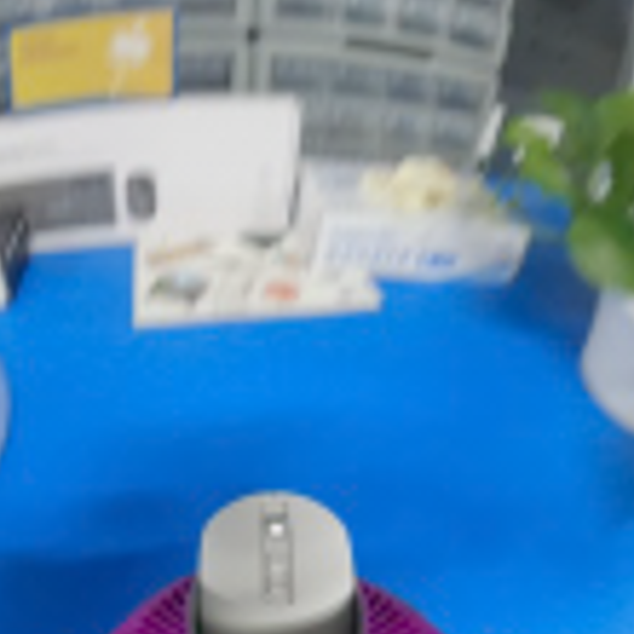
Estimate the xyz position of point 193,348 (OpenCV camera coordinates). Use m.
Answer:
(-0.091, 0.022, 0.367)

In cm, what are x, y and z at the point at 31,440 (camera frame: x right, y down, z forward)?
(-18.3, 7.5, 28.0)

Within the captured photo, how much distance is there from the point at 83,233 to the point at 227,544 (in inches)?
16.08

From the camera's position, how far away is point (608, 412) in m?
0.38

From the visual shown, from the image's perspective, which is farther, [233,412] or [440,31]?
[440,31]

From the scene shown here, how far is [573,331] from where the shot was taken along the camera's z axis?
46.1cm

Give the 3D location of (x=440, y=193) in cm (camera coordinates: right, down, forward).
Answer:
(11.8, -12.0, 46.1)

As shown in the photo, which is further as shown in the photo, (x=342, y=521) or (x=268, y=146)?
(x=268, y=146)

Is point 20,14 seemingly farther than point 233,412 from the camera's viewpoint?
Yes

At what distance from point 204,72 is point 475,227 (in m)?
0.30

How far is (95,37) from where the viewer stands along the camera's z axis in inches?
13.54

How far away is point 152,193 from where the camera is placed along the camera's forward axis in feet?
1.47

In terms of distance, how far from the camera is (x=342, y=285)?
17.81 inches

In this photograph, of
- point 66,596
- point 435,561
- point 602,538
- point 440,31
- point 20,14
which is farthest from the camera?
point 440,31

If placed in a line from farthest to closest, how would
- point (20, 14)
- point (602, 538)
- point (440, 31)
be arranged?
point (440, 31), point (20, 14), point (602, 538)

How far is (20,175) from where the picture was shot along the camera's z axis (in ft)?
1.30

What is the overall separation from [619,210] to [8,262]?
47.4 centimetres

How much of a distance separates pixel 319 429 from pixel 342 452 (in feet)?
0.07

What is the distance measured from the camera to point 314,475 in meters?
0.29

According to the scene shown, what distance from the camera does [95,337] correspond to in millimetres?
363

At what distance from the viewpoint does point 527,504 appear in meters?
0.29

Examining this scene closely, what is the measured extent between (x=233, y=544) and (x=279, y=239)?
399 mm

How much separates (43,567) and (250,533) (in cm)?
16.6
